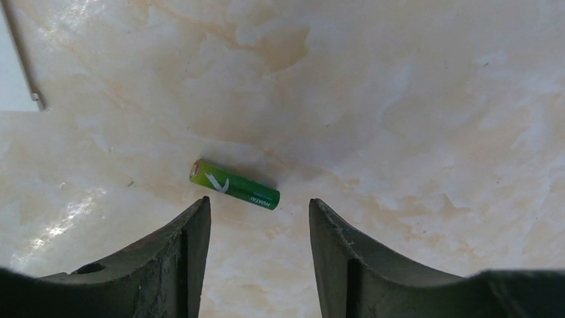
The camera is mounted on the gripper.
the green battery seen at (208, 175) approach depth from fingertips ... 1 cm.
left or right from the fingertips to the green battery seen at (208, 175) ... Left.
